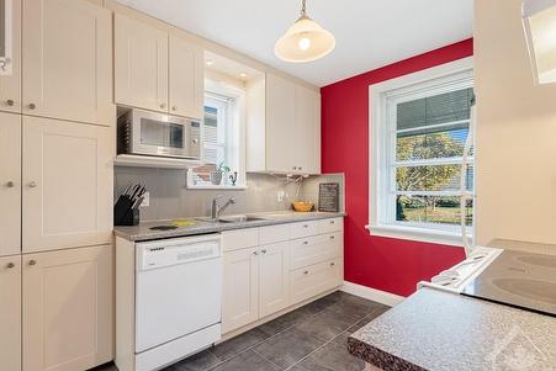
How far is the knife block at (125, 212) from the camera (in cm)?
206.6
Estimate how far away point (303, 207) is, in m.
3.505
